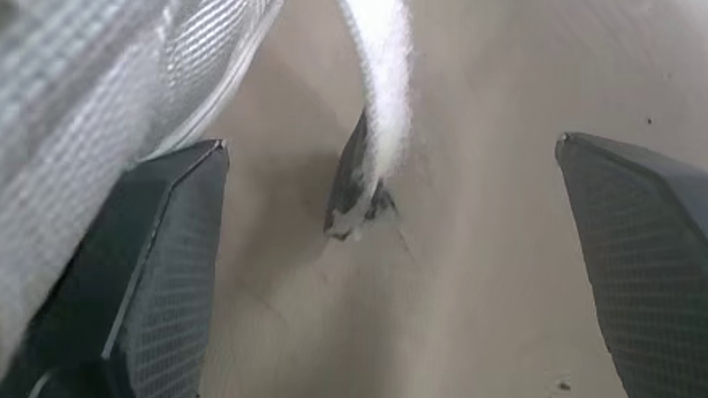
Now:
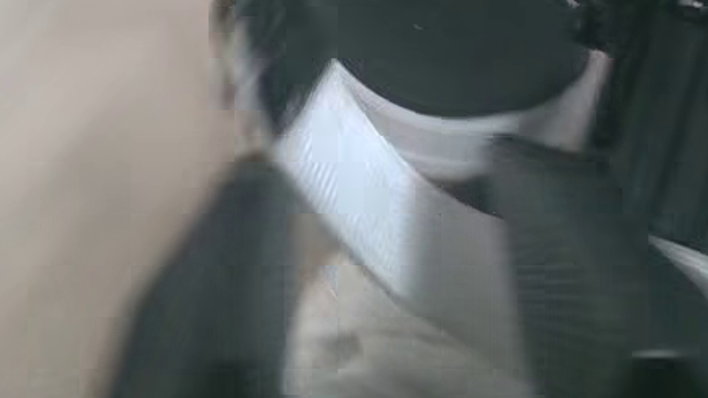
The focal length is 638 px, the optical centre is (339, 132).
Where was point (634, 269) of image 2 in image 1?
on the gripper
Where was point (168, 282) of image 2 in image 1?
on the gripper
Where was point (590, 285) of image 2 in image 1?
on the gripper
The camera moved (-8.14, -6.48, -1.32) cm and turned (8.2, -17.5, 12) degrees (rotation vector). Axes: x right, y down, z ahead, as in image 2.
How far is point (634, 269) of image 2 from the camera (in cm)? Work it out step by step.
In image 1: it moves with the camera, so can't triangulate
Depth by eye ≈ 6.5 cm
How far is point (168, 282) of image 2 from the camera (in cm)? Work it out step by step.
In image 1: it moves with the camera, so can't triangulate
Depth by eye ≈ 6.7 cm
